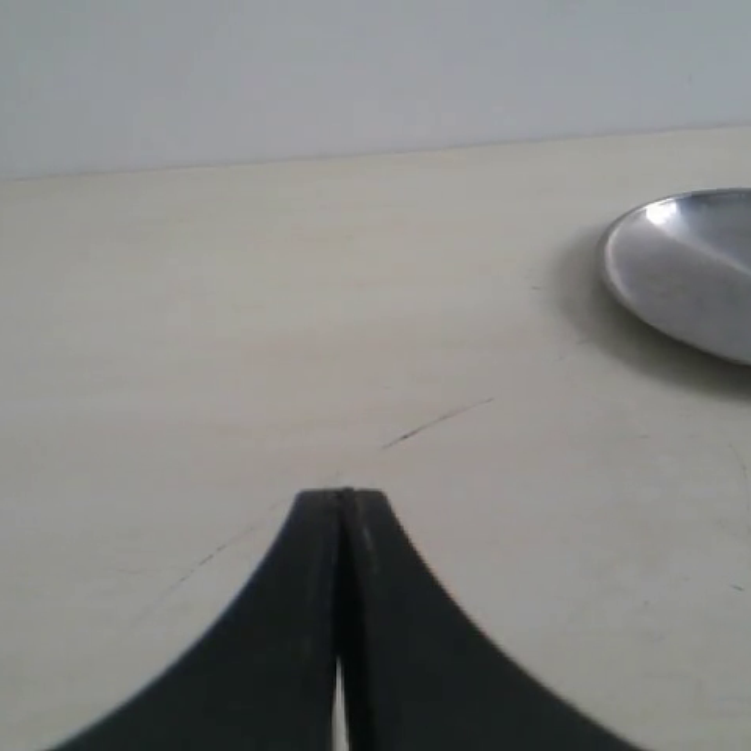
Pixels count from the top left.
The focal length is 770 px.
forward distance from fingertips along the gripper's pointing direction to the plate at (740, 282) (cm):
33.8
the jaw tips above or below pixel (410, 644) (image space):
above
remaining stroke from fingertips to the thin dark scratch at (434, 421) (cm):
24.7
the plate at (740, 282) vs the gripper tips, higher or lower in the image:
higher
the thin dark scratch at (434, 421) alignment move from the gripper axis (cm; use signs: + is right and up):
[4.7, -10.2]
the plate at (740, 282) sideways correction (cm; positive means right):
23.4
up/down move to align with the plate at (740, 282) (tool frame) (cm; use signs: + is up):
-5.6
